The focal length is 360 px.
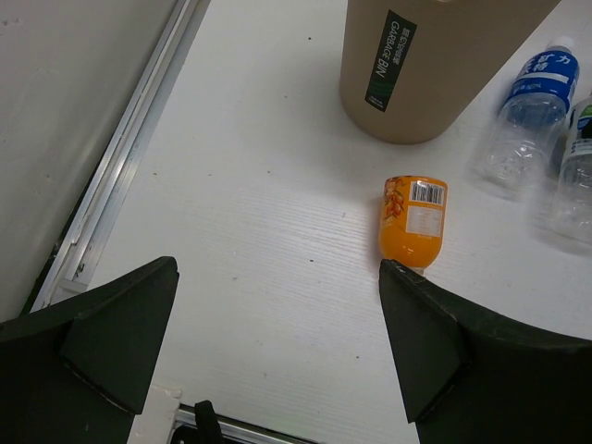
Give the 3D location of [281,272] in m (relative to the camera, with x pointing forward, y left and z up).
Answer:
(0.399, 0.008, -0.051)

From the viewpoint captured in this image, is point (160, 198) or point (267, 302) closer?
point (267, 302)

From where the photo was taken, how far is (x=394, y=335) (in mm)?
128

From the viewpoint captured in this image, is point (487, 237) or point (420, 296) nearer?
point (420, 296)

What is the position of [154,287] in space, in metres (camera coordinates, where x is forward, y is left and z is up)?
(0.127, 0.047, -0.022)

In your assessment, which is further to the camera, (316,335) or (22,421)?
(316,335)

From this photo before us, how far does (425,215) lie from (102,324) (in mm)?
315

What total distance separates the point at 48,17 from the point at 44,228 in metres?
0.233

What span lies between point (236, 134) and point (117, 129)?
16.9 centimetres

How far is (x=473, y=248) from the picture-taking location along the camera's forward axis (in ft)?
1.337

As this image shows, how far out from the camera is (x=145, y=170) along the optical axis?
43.7 centimetres

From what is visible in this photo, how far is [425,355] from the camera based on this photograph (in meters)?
0.098

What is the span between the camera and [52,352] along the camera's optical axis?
0.074 meters

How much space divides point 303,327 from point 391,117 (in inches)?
9.66

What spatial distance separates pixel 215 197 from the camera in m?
0.426

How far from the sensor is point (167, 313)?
14.2 cm

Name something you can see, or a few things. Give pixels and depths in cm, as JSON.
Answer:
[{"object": "metal rail", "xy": [121, 157], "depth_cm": 46.6}, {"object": "orange bottle", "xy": [414, 220], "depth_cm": 34.8}, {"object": "bin", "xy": [426, 65], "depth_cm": 30.9}]

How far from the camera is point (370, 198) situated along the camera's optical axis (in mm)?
425
